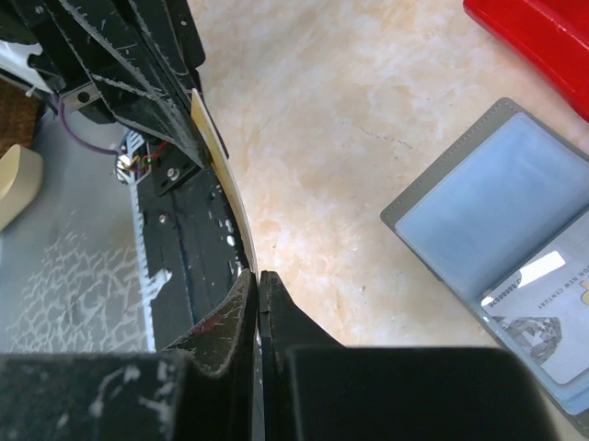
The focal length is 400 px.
depth reading for the point at (13,291): 57.1 cm
shallower of the point at (588,358) and the point at (514,21): the point at (588,358)
more remote of the point at (92,66) and the point at (309,270): the point at (309,270)
distance camera to the point at (337,124): 33.7 cm
depth to the point at (359,274): 28.5 cm
